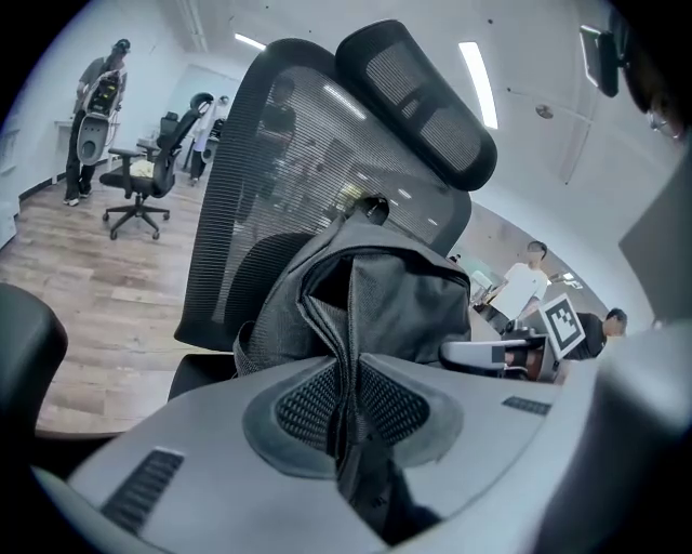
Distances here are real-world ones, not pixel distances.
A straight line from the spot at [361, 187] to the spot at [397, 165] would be 3 inches long.
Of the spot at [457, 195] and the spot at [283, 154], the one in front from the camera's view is the spot at [283, 154].
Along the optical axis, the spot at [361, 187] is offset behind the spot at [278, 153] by 3 inches.
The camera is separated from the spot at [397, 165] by 10 inches.
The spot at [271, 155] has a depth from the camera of 7 inches.
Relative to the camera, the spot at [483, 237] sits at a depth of 144 inches.
